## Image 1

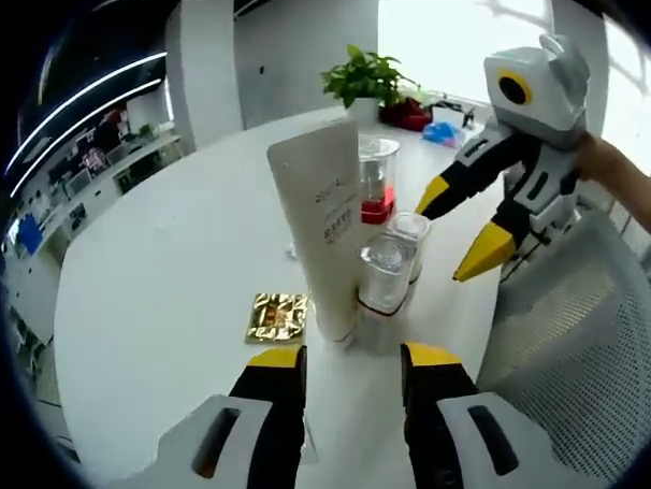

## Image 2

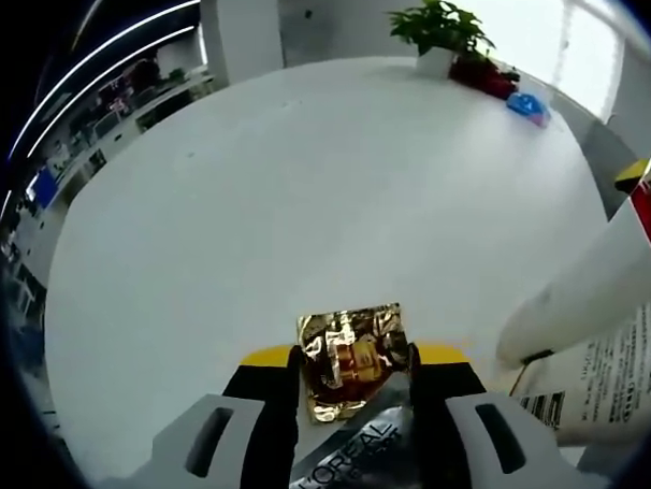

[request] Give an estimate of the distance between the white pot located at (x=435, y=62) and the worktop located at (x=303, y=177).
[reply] 0.766m
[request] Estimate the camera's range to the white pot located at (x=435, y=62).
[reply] 0.538m
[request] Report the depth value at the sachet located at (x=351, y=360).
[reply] 0.109m
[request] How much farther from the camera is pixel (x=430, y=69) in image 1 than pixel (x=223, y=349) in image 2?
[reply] 1.368m
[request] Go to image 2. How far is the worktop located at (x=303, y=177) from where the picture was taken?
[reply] 0.220m
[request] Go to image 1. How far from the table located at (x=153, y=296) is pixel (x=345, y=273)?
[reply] 0.308m
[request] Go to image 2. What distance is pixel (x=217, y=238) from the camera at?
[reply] 0.183m
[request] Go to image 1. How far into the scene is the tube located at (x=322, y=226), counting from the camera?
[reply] 0.102m
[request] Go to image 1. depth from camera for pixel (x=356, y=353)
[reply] 0.195m
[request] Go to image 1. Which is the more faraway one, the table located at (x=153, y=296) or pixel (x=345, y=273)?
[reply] the table located at (x=153, y=296)
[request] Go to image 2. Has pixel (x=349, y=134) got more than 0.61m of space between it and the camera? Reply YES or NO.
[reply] NO
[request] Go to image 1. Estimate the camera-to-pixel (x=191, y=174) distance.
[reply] 0.624m
